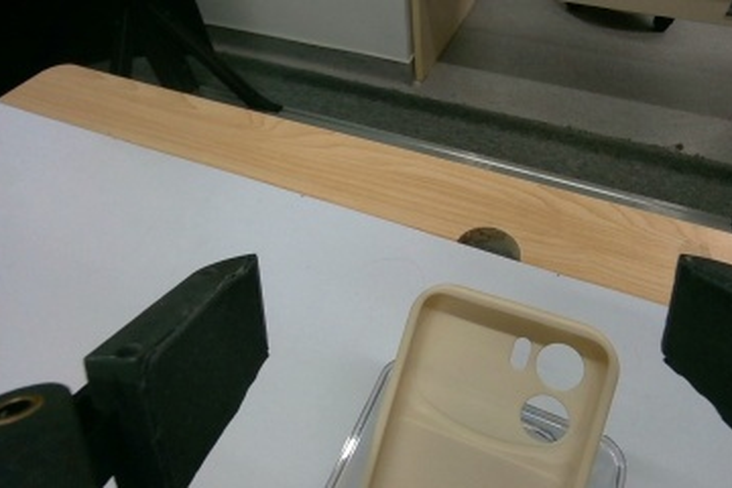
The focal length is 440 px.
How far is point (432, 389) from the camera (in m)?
0.181
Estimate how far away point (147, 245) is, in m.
0.324
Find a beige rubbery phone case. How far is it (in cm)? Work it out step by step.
Pixel: (452, 442)
Endpoints: (391, 380), (598, 440)
Size in pixels = sqrt((598 - 391)**2 + (440 - 380)**2) = 216 px
Real size ~ 8.1 cm
Distance from the camera = focal length * real size / size in pixels = 440 * 8.1 / 216 = 16.5 cm
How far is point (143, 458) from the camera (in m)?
0.060
